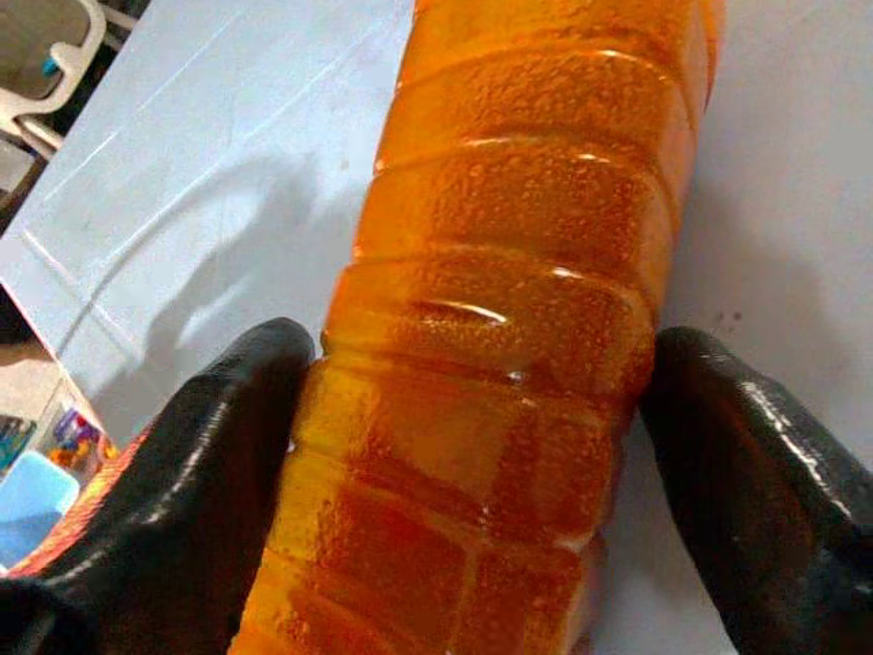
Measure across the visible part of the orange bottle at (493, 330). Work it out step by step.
True size ~ 4.8 cm
Opposite edges: (337, 292), (649, 368)
Apparent size = sqrt((649 - 337)**2 + (368 - 292)**2) = 321 px
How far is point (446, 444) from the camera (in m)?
0.068
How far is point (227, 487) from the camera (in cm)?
6.7
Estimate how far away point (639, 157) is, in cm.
7.3
